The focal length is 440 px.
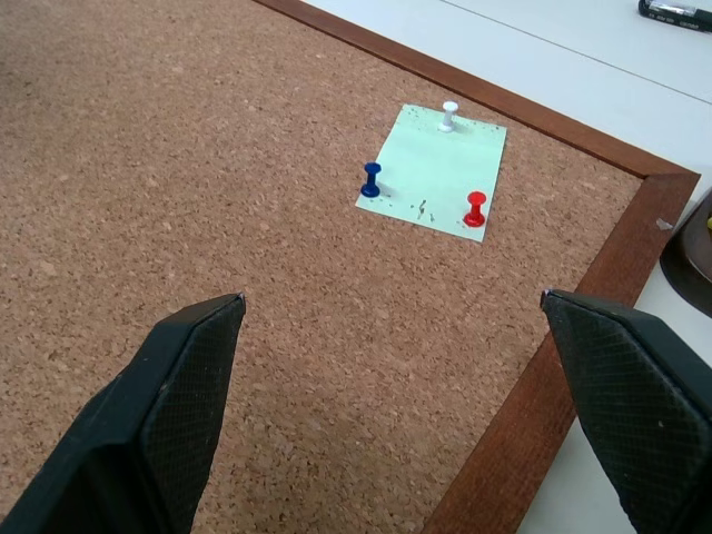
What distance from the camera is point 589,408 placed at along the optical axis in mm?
83

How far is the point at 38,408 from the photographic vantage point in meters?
0.118

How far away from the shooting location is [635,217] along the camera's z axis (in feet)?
0.554

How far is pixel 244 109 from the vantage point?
0.202m

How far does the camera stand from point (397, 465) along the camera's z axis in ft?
0.372

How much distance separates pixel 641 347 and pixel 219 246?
128 mm

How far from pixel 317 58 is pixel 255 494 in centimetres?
21.1

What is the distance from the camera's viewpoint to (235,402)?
0.122 meters

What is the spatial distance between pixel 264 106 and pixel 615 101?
0.194m

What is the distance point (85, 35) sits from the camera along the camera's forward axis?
0.782ft

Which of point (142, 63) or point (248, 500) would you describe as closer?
point (248, 500)

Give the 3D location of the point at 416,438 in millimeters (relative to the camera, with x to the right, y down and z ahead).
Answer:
(18, 46, 118)

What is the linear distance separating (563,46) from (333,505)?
0.297m

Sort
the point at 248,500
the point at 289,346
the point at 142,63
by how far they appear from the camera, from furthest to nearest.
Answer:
the point at 142,63 > the point at 289,346 > the point at 248,500

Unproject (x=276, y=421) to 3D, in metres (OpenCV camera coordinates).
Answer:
(-0.021, 0.042, 0.119)

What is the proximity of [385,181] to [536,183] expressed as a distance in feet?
0.209

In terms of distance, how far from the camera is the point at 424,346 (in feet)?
0.439

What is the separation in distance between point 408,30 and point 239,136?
15.7 cm

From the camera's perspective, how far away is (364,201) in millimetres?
170

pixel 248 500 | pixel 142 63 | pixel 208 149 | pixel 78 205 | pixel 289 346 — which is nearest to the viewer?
pixel 248 500

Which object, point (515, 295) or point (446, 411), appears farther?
point (515, 295)

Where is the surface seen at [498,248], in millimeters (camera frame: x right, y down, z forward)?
(54, -7, 158)
